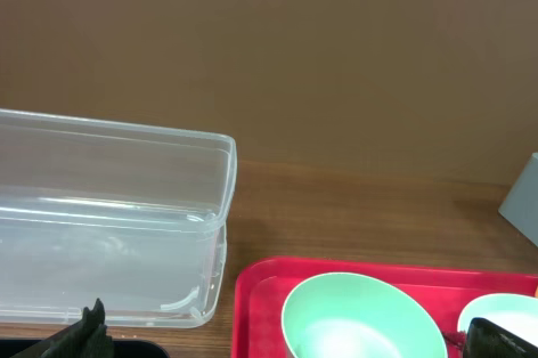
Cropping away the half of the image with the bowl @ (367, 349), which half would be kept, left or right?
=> Left
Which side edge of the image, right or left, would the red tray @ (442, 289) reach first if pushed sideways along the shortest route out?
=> Right
